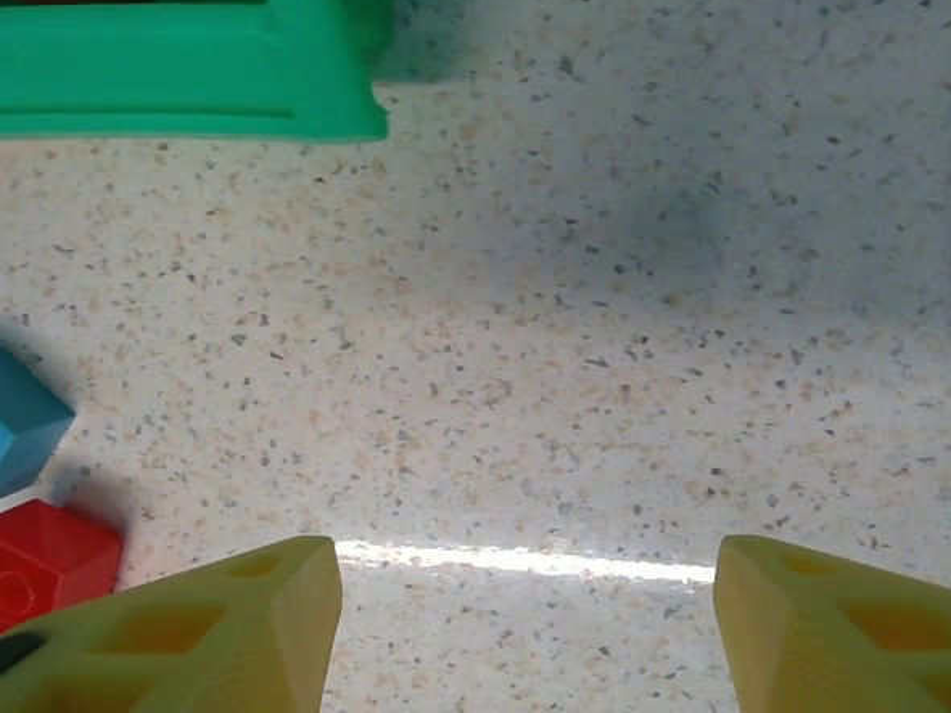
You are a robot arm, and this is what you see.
1. For someone facing the lens head-on, which arm, left or right, would have to reach across their body to touch the green container near (259, 53)?
Options: right | left
left
2. Suppose the gripper grabbed at its current spot and missed the blue brick near (34, 416); from the camera's view, was the blue brick near (34, 416) to the left or right of the miss?
Options: right | left
left
